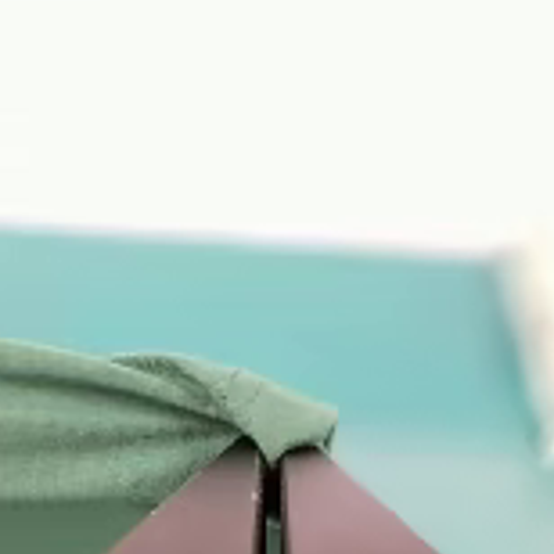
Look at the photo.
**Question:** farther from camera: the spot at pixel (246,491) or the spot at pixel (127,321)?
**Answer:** The spot at pixel (127,321)

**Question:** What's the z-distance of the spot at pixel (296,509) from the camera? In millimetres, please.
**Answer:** ~125 millimeters

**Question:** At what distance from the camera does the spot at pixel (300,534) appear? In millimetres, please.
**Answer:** ~117 millimeters

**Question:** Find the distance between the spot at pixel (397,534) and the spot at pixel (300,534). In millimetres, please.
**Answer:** ~14 millimeters

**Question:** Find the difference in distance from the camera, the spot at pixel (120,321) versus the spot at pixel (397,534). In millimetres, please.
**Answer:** ~649 millimeters

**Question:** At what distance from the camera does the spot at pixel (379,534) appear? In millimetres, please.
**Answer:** ~116 millimeters

